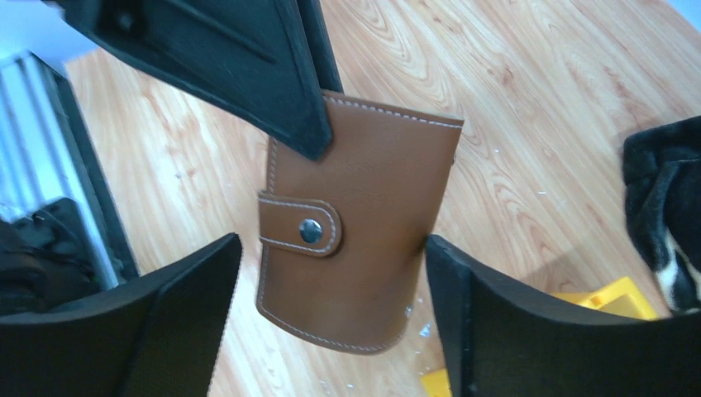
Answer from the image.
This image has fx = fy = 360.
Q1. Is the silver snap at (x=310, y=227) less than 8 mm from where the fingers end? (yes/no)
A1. No

